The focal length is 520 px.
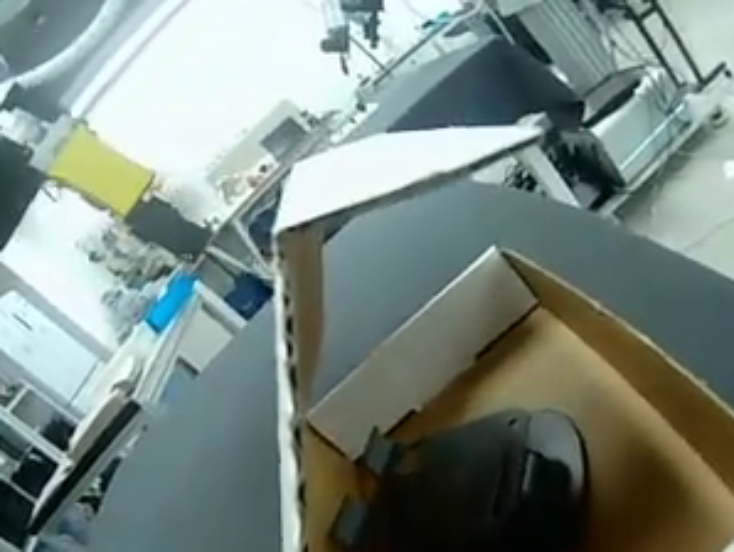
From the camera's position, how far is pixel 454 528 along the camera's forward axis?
170 mm

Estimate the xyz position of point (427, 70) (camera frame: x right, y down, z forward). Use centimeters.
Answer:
(19.4, -62.7, 147.7)

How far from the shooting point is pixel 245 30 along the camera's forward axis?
419.2 cm

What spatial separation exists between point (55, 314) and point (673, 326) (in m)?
4.761

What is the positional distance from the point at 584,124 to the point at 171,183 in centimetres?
388.7

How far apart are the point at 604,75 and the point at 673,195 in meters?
0.539

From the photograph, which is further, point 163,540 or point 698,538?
point 163,540

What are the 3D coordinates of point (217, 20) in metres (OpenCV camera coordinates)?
(-1.198, -2.357, 4.128)

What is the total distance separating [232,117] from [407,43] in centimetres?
164.6

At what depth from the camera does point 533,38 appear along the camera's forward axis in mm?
1807

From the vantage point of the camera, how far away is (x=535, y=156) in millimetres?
1311

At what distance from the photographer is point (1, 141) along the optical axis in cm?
21.2

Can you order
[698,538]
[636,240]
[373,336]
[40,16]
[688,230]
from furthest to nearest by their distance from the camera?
[40,16]
[688,230]
[373,336]
[636,240]
[698,538]

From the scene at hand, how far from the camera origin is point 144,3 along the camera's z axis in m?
3.721

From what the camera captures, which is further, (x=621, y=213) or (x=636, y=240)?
(x=621, y=213)

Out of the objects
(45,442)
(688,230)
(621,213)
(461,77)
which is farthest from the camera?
(45,442)

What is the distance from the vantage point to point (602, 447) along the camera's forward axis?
0.582ft

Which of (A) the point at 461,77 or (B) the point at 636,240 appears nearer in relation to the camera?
(B) the point at 636,240

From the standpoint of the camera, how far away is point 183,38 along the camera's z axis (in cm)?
413.1

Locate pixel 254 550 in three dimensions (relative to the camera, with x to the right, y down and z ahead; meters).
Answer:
(-0.070, 0.175, 0.294)

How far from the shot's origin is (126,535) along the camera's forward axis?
499mm

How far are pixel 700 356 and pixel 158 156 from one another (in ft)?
15.853

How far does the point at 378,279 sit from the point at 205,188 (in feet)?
14.401
